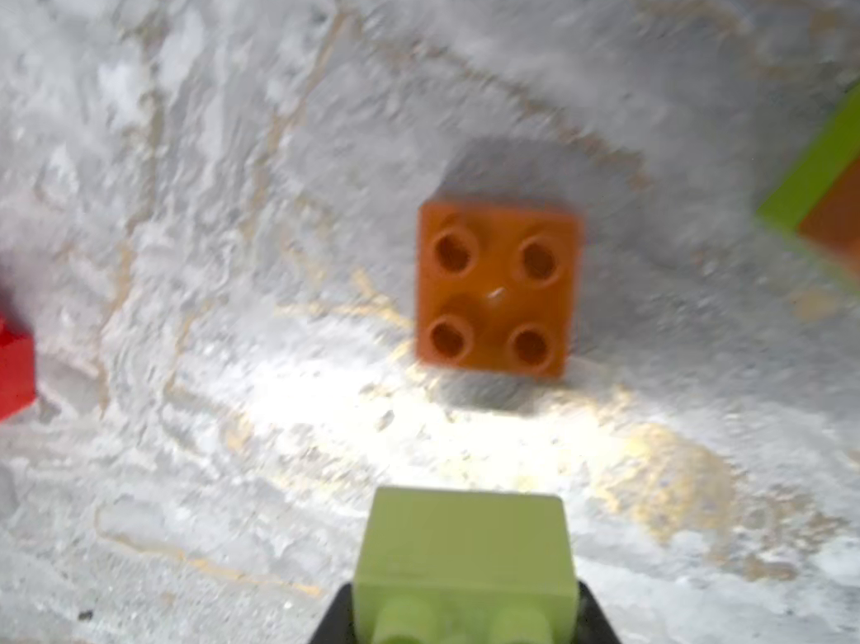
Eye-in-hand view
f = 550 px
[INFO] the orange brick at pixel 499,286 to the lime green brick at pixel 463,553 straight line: 4.6 centimetres.
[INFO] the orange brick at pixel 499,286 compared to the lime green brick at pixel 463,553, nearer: The lime green brick.
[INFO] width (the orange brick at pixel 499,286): 3.1 centimetres.
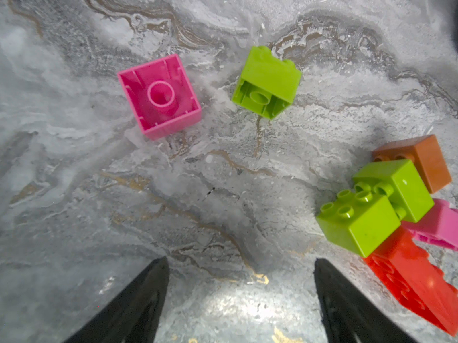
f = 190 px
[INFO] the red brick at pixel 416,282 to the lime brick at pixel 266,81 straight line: 13.9 centimetres.
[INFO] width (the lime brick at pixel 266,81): 3.1 centimetres.
